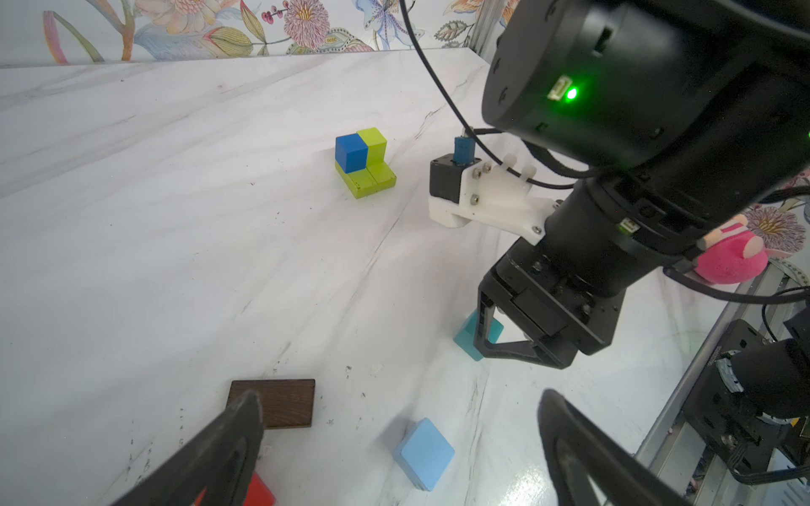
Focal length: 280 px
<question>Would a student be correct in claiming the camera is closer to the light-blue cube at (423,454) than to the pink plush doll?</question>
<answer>yes</answer>
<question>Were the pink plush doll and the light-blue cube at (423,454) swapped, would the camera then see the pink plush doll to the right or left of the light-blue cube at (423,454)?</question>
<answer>left</answer>
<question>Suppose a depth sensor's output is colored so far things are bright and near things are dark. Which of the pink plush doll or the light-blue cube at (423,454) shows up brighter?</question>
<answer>the pink plush doll</answer>
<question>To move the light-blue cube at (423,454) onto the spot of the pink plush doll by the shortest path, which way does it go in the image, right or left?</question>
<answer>right</answer>
